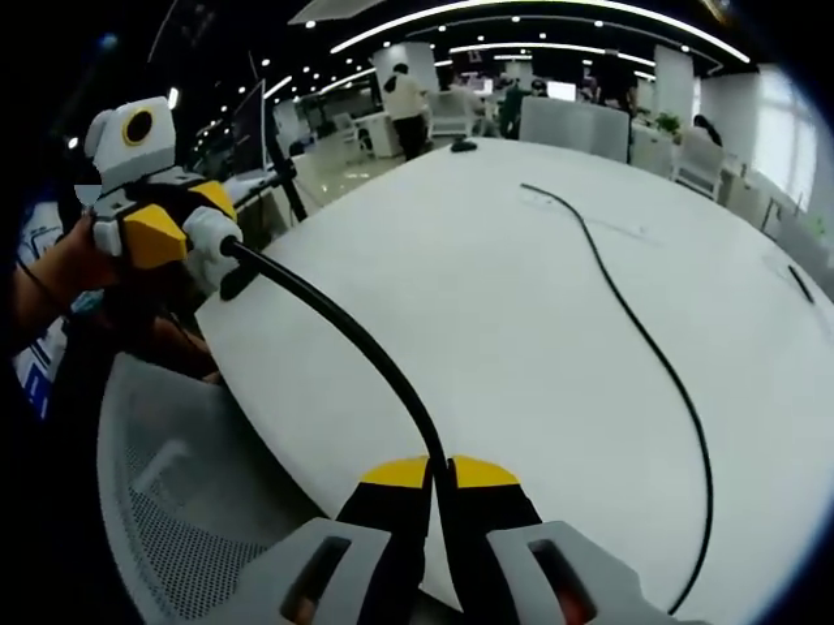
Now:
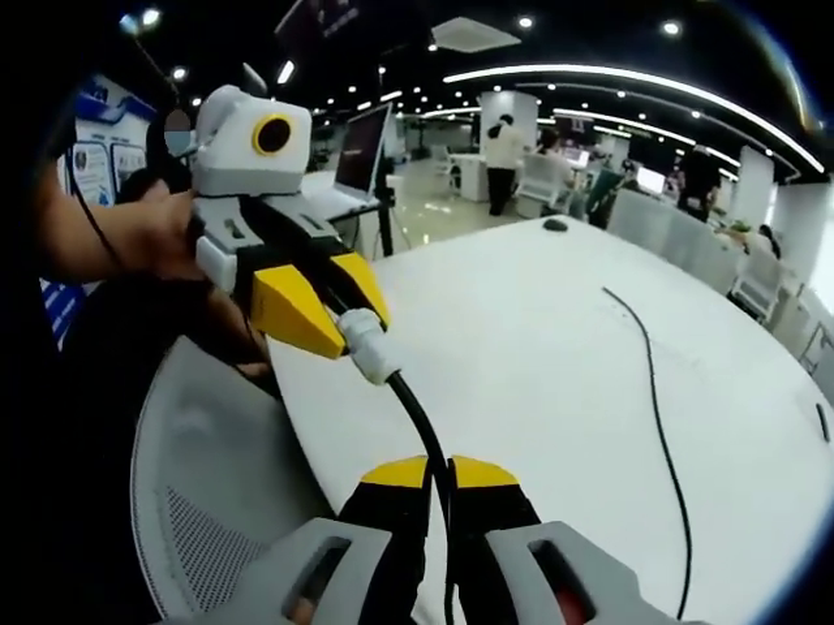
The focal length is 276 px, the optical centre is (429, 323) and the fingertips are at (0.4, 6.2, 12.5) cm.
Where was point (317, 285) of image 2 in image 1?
[172, 211]
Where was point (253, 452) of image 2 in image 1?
[206, 440]
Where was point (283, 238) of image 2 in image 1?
[152, 194]
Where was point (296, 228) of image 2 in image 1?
[166, 186]
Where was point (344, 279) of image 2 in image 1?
[197, 197]
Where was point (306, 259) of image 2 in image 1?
[169, 199]
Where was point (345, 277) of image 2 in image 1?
[198, 196]
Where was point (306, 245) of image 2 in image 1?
[172, 191]
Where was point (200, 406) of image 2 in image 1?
[147, 410]
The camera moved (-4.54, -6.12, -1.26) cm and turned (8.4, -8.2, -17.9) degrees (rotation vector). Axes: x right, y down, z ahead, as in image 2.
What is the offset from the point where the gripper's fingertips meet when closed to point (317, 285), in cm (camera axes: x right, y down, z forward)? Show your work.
Same point in image 1: (172, 211)
Lens distortion: too large to triangulate
Estimated depth ≈ 13.2 cm
Right of the camera ≈ -5.7 cm
Down from the camera ≈ -1.9 cm
From the fingertips = (right, down, depth) - fingertips = (-5.7, -1.9, 13.2) - (0.4, 6.2, 12.5) = (-6.1, -8.1, 0.7) cm
If I closed now, would that point be between the fingertips? no
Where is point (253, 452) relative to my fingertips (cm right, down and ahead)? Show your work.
Same point in image 1: (206, 440)
Lens distortion: too large to triangulate
Estimated depth ≈ 24.1 cm
Right of the camera ≈ -19.9 cm
Down from the camera ≈ 14.6 cm
From the fingertips = (right, down, depth) - fingertips = (-19.9, 14.6, 24.1) - (0.4, 6.2, 12.5) = (-20.3, 8.4, 11.6) cm
If I closed now, would that point be between the fingertips? no
